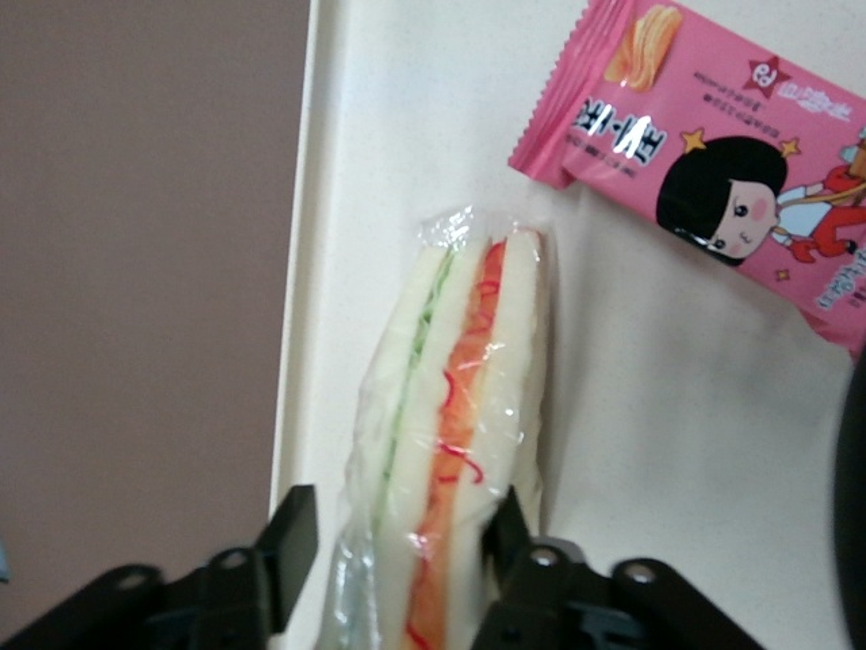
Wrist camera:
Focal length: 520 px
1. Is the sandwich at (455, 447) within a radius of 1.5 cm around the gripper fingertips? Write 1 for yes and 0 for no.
0
